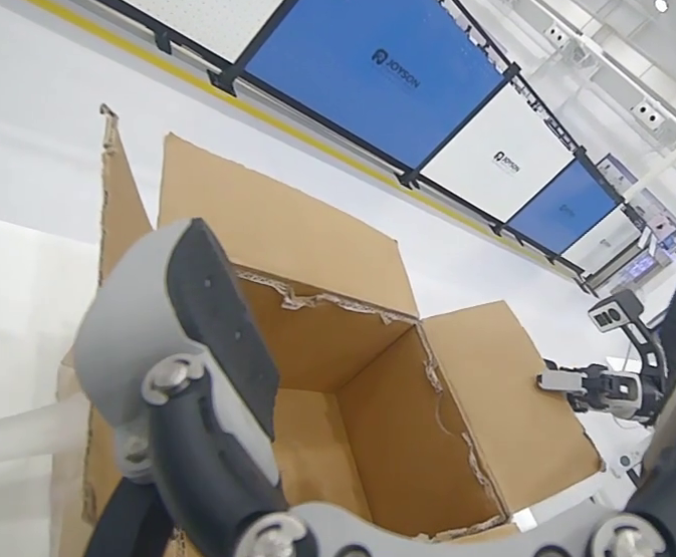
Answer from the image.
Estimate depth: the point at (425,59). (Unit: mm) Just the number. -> 2753
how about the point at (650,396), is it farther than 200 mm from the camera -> Yes
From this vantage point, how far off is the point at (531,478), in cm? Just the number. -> 46
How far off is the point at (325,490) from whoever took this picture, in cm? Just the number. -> 55
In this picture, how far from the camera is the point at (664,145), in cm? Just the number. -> 661
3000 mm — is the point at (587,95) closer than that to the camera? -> No
